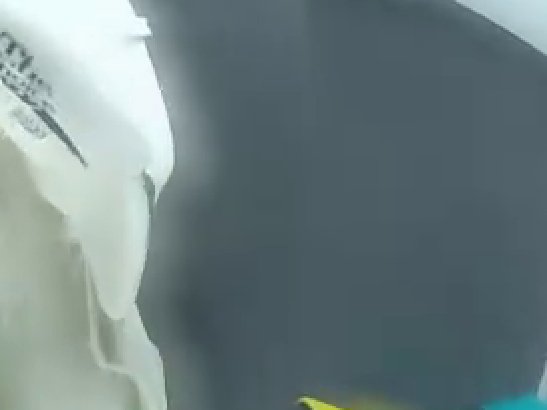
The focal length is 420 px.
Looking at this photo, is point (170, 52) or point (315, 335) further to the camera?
point (315, 335)

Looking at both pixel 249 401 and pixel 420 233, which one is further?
pixel 420 233

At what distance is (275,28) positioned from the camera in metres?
0.227

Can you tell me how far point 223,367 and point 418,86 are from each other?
0.715ft

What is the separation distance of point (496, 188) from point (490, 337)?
12.1 centimetres

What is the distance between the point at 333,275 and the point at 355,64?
12.7 centimetres

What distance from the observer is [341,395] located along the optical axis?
257 millimetres

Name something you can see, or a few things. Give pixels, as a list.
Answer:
- white shoe [32, 269]

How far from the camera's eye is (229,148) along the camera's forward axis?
21.9 cm

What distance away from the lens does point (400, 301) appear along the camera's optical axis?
0.270 m

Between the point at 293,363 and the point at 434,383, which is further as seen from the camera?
the point at 434,383

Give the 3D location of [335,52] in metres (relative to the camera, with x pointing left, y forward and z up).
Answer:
(-0.041, 0.242, 0.091)

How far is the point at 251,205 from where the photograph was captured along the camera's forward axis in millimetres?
225

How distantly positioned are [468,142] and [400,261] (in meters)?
0.106

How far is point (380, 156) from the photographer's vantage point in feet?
0.841

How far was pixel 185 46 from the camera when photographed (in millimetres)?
208

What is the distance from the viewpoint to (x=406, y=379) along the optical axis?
0.279 m

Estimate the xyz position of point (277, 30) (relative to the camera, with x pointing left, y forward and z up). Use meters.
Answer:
(-0.007, 0.228, 0.099)
